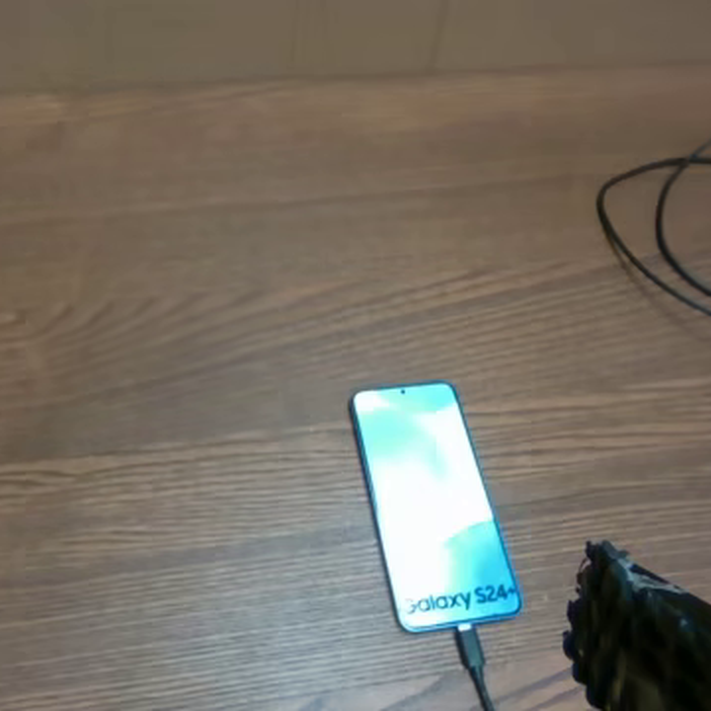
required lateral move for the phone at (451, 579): right
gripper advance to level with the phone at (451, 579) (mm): 215
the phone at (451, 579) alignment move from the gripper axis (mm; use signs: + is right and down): (103, 216)
